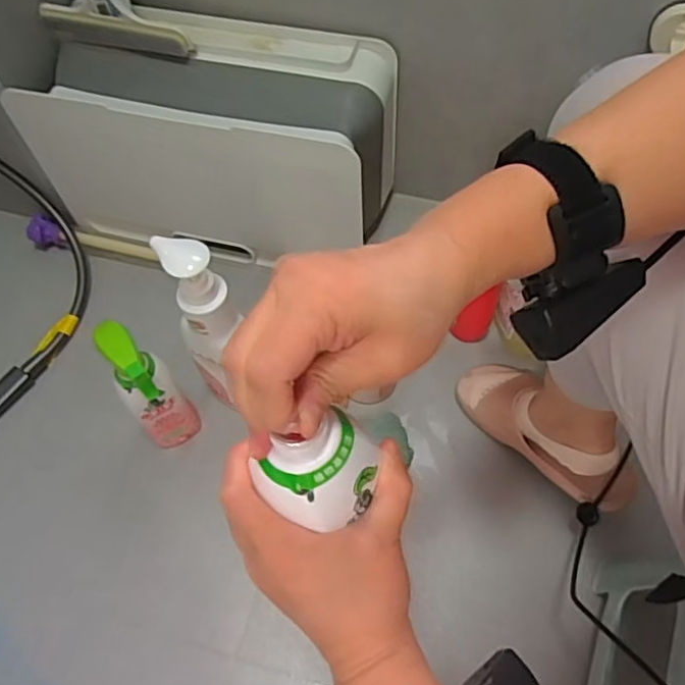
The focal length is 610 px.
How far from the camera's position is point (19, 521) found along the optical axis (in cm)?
77.7

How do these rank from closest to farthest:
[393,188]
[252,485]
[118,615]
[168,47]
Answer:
[252,485]
[118,615]
[168,47]
[393,188]

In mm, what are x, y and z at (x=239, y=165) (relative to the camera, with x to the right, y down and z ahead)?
(-132, -226, 784)

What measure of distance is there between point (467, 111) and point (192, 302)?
510 millimetres

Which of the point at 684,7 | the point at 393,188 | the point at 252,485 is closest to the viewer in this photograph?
the point at 252,485

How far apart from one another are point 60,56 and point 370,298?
0.828 m

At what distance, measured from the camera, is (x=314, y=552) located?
291 millimetres

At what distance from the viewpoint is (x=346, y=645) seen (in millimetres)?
288

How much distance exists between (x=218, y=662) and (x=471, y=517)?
0.339m

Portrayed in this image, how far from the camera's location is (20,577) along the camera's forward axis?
2.443ft

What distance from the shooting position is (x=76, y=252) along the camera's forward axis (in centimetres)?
98.3

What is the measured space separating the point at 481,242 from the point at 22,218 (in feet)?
3.270

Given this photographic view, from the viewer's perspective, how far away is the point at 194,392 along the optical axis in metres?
0.861

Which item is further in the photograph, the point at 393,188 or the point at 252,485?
the point at 393,188

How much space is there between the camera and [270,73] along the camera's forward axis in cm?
79.7

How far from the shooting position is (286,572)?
11.46 inches

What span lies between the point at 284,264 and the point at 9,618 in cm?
69.4

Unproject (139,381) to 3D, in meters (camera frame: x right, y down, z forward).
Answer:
(-0.211, 0.041, 0.638)

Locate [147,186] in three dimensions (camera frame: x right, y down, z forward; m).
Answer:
(-0.274, -0.220, 0.866)

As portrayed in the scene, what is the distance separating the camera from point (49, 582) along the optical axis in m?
0.741

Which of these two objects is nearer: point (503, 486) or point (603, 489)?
point (603, 489)

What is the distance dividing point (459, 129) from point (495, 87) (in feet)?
0.282

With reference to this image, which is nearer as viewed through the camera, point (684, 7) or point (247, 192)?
point (684, 7)
